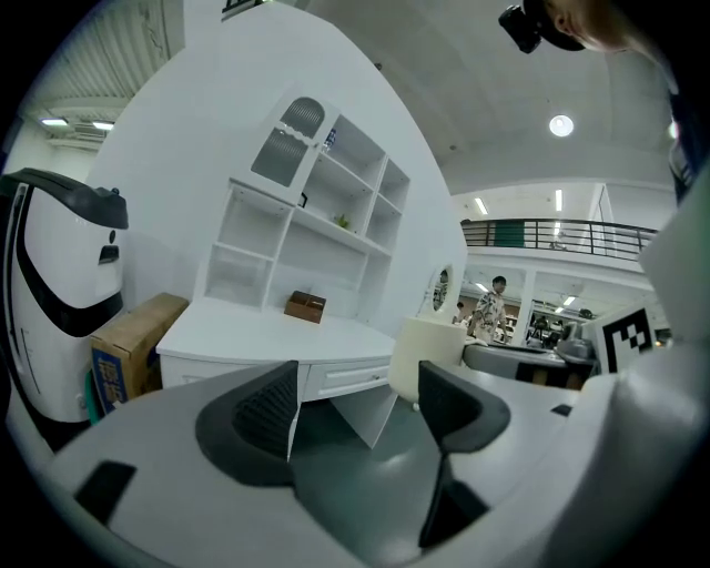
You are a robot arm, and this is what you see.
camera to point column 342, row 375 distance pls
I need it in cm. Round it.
53
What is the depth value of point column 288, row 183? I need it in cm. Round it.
63
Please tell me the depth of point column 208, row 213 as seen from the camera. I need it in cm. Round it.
49
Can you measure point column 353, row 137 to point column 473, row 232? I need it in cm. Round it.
463
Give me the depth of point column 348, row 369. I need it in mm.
552
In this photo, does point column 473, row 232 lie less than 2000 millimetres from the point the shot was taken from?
No.
